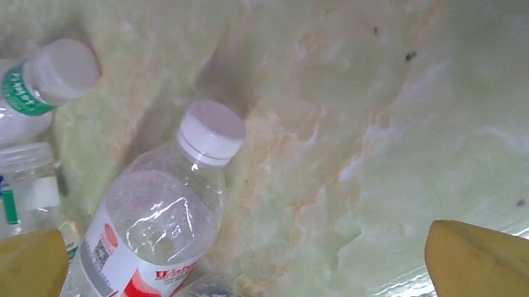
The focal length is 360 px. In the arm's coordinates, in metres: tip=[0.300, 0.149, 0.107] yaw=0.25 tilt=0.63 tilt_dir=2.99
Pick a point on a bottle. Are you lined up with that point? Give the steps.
Bottle: at (156, 220)
Where the gripper would land if lowered vertically: (356, 142)
Error right in the image ≈ -0.083 m
Error up in the image ≈ -0.039 m
Image right, in the arm's axes = (cos(yaw), sin(yaw)) = (cos(0.25), sin(0.25)) = (0.969, 0.247)
Image up, in the arm's axes = (-sin(yaw), cos(yaw)) = (-0.247, 0.969)
Move = error right × image right + error up × image up = -0.083 × (0.969, 0.247) + (-0.039) × (-0.247, 0.969) = (-0.071, -0.058) m
Target = tip + move = (0.300, 0.149) + (-0.071, -0.058) = (0.229, 0.091) m
Length of the move = √((-0.071)² + (-0.058)²) = 0.092 m
Lined up (within 0.02 m)? 0.092 ≥ 0.02, so no
